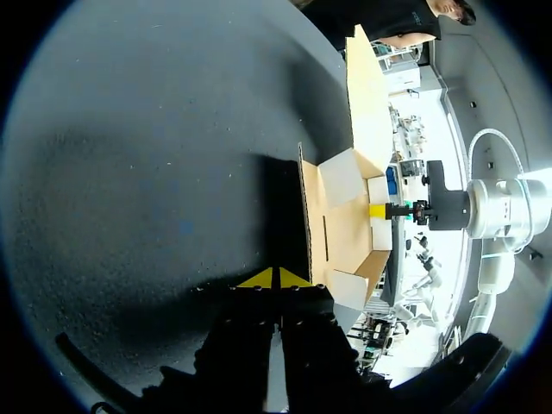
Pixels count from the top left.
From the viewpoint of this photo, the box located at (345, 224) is 201 millimeters away.
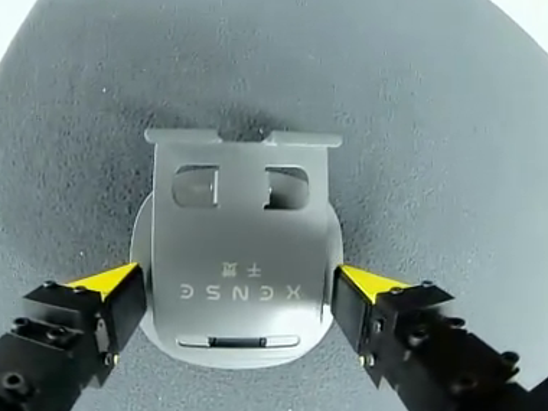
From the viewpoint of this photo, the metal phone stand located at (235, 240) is 98 millimeters away.
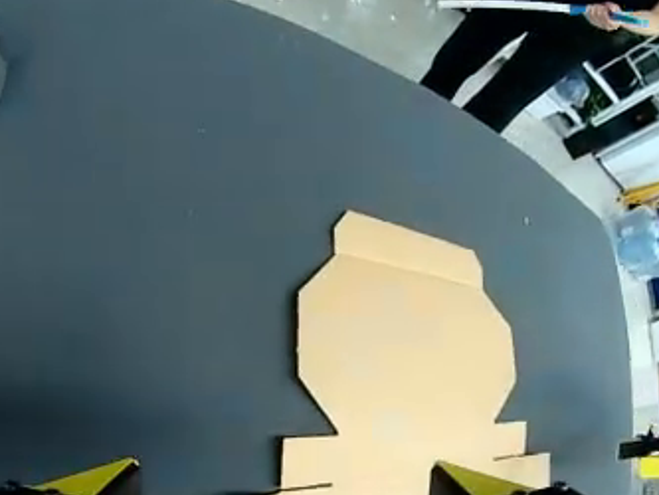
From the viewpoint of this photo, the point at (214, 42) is 356 millimeters away.
